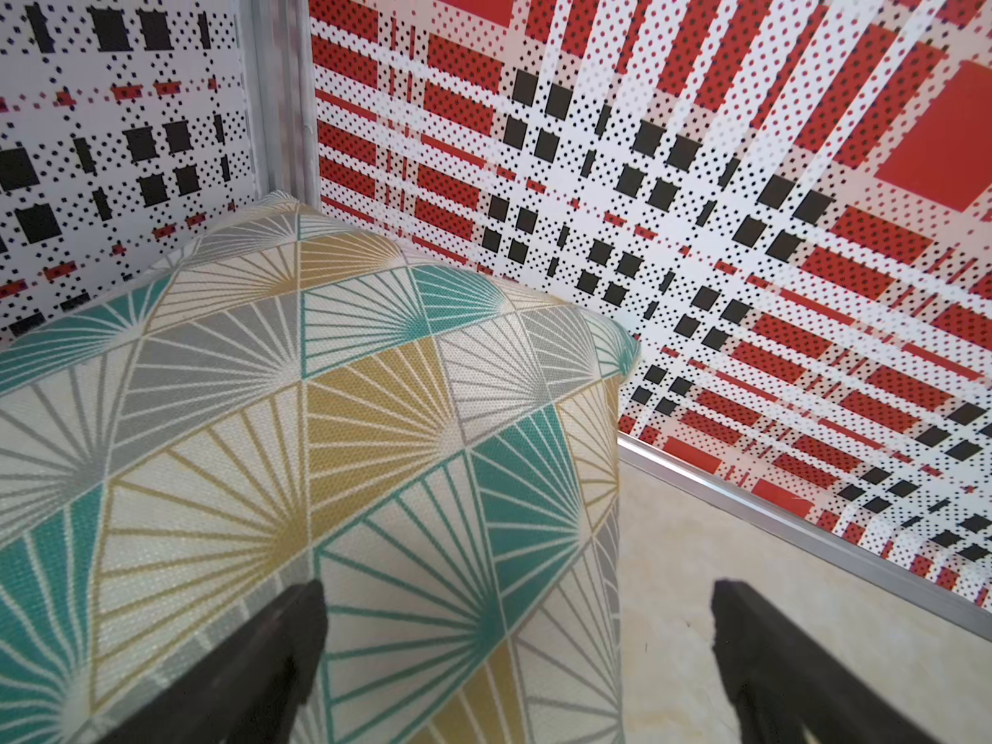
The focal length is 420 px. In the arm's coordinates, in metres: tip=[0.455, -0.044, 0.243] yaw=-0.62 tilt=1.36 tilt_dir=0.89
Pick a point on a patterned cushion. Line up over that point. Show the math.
Patterned cushion: at (328, 407)
Spot straight below the gripper: (447, 709)
Offset right in the picture ~ -0.071 m
Offset up in the picture ~ 0.097 m
Picture right, in the arm's axes = (cos(yaw), sin(yaw)) = (cos(-0.62), sin(-0.62)) = (0.814, -0.581)
Picture up, in the arm's axes = (-sin(yaw), cos(yaw)) = (0.581, 0.814)
Move = offset right * picture right + offset up * picture up = -0.071 * (0.814, -0.581) + 0.097 * (0.581, 0.814) = (-0.001, 0.120) m
New position = tip + move = (0.455, -0.044) + (-0.001, 0.120) = (0.454, 0.076) m
Length of the move = sqrt((-0.001)**2 + 0.120**2) = 0.120 m
Lined up to begin with (within 0.02 m)? 0.120 >= 0.02, so no
